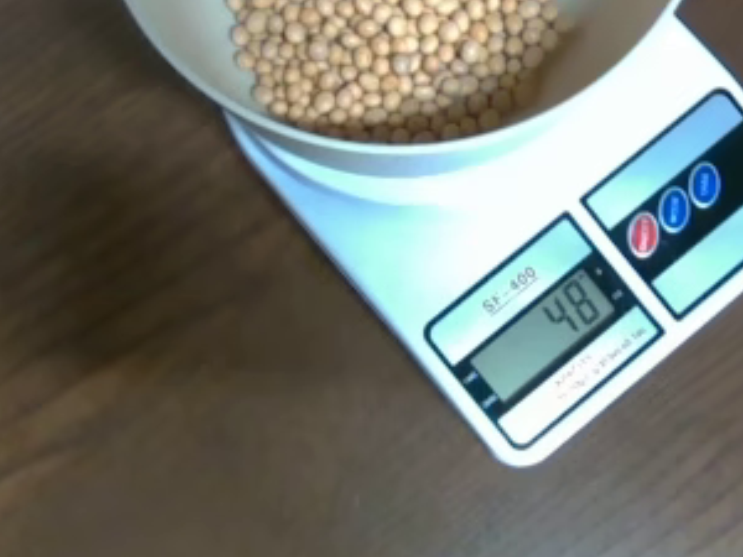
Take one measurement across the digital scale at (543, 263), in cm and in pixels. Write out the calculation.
True size: about 15.3 cm
Edge pixels: (370, 302), (689, 35)
Size in the image = sqrt((689 - 370)^2 + (302 - 35)^2) = 416 px
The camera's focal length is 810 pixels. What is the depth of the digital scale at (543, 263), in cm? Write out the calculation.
Depth = focal length * true size / size in the image = 810 * 15.3 / 416 = 29.8 cm
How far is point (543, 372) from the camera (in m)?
0.29
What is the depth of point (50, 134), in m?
0.32
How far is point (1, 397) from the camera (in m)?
0.31
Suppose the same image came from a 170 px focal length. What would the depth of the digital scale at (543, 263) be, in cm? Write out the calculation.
Depth = focal length * true size / size in the image = 170 * 15.3 / 416 = 6.3 cm
